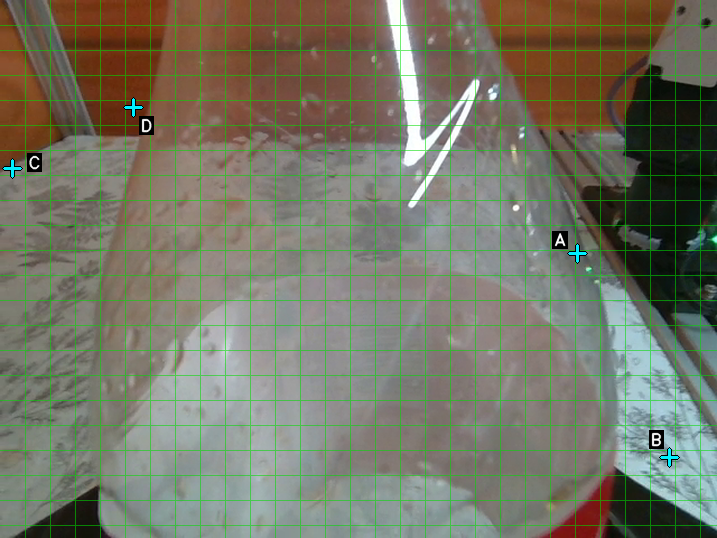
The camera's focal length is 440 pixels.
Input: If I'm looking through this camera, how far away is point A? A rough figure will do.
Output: 38cm
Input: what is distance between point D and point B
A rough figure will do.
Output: 79cm
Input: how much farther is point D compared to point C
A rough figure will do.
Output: 13cm
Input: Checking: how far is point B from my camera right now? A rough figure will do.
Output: 23cm
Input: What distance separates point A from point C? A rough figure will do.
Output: 69cm
